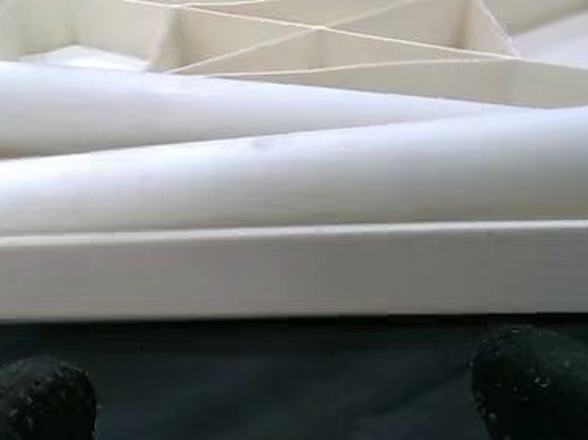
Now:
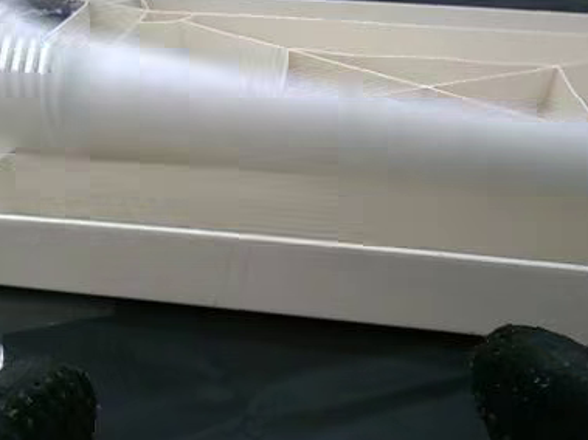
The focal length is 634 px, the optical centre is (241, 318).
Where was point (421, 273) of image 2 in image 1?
[298, 254]
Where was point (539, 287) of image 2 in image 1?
[438, 253]
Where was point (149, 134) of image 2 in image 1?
out of view
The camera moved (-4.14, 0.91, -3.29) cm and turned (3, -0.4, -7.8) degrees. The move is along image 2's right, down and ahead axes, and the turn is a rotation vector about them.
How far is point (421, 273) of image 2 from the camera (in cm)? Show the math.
Same point in image 1: (298, 254)
Lens distortion: small
Without the rotation = (298, 254) rotated by (-3, 0.4, 7.8) degrees = (308, 296)
Parallax in x = 308 - 421 = -113 px
Pixels from centre = 308 - 241 = 67 px
Depth = (focal length × move right - pixels from centre × move ahead) / parallax = (634 × (-4.14) - 67 × (-3.29)) / (-113) = (-2624.76 - (-220.43)) / (-113) = -2404.33 / (-113) = 21.3 cm
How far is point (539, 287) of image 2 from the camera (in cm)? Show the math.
Same point in image 1: (438, 253)
Lens distortion: small
Without the rotation = (438, 253) rotated by (-3, 0.4, 7.8) degrees = (447, 314)
Parallax in x = 447 - 539 = -92 px
Pixels from centre = 447 - 241 = 206 px
Depth = (focal length × move right - pixels from centre × move ahead) / parallax = (634 × (-4.14) - 206 × (-3.29)) / (-92) = (-2624.76 - (-677.74)) / (-92) = -1947.02 / (-92) = 21.2 cm
